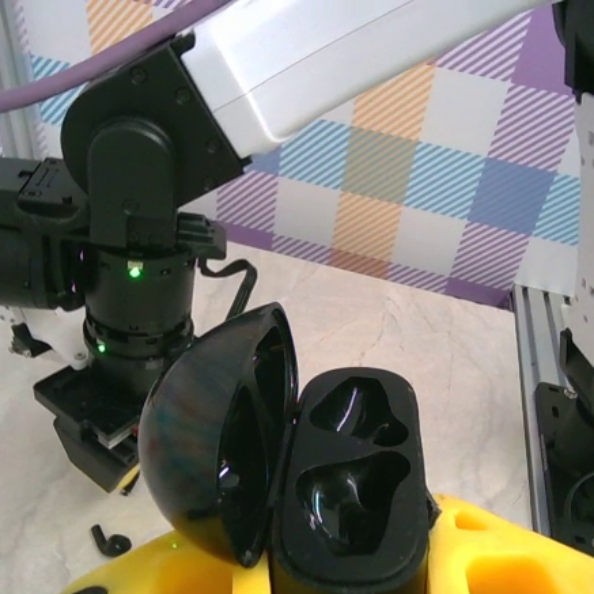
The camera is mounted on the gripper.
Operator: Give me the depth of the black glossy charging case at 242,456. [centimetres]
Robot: 7 cm
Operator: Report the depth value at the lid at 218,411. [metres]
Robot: 0.07 m
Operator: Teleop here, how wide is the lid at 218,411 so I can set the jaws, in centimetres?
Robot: 2 cm
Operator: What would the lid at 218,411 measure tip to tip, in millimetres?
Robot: 34 mm
